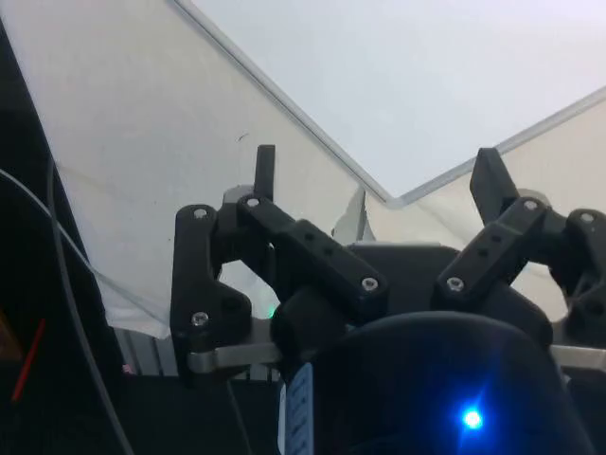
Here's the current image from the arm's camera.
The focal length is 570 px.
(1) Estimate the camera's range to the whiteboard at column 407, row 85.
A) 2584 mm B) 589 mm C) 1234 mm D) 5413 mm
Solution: B
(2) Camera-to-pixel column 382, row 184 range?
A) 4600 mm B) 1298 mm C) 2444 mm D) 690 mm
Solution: D
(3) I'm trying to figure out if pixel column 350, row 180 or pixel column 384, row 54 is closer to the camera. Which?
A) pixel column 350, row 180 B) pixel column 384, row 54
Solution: B
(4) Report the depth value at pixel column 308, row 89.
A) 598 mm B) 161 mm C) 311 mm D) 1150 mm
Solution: A
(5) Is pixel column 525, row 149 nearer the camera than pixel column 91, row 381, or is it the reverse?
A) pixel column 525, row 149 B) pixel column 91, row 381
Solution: A
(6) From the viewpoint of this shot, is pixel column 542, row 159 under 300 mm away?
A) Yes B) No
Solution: B
